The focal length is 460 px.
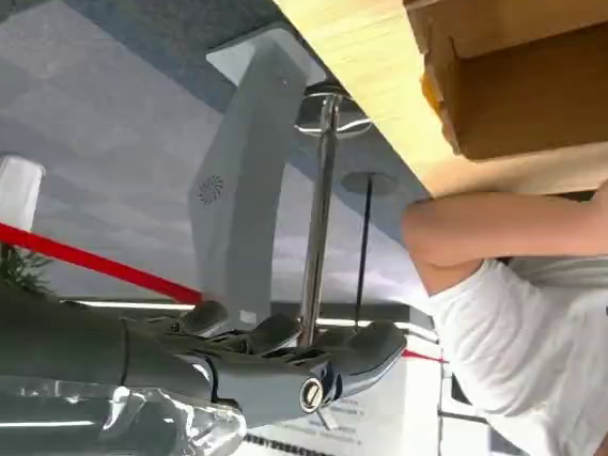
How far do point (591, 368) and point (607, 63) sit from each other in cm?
59.8

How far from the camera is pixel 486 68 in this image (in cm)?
26.0

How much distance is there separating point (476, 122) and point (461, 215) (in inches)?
13.74

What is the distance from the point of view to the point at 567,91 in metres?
0.23

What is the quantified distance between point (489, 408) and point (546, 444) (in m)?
0.08

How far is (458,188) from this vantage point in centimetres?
59.5

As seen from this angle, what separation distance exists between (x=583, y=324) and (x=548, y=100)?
1.941 feet

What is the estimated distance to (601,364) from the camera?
2.272 feet

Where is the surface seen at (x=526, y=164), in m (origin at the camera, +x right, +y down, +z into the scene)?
(0.244, -0.070, 0.531)

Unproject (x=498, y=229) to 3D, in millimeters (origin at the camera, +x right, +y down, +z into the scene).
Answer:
(218, 1, 543)

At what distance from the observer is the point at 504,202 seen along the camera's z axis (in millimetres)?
543

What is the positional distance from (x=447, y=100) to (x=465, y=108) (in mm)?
25

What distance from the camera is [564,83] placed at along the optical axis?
0.23 m

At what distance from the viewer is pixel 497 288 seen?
2.246ft

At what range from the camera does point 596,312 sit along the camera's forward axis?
0.71 m

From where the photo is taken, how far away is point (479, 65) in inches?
10.39

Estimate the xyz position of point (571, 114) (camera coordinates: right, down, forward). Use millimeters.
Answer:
(124, -53, 225)
